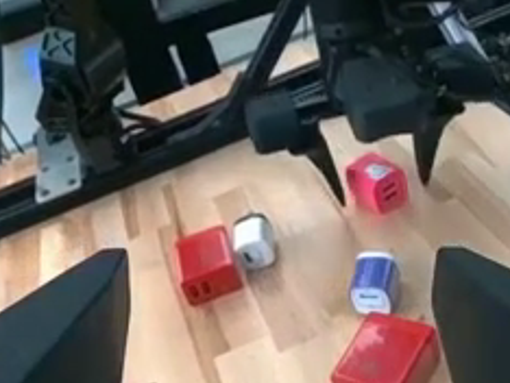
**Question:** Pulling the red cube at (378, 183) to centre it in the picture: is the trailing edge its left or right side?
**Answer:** Right.

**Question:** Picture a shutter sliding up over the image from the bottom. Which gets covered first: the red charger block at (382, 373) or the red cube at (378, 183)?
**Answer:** The red charger block.

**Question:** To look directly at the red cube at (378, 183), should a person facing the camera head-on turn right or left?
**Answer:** Left.

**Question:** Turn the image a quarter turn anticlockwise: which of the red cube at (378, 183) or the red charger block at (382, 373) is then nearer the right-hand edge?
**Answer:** The red charger block.

